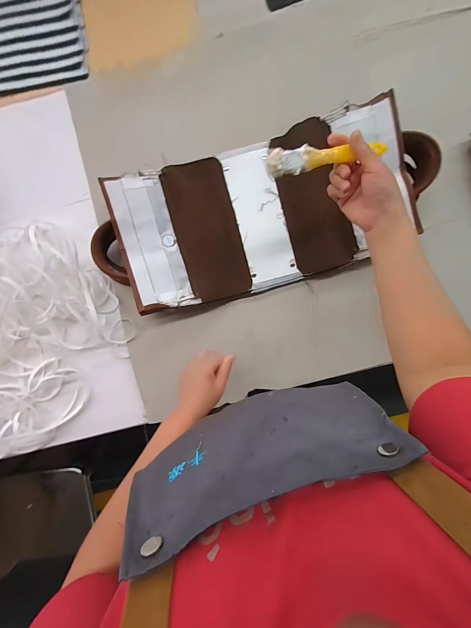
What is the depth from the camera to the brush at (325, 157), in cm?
33.6
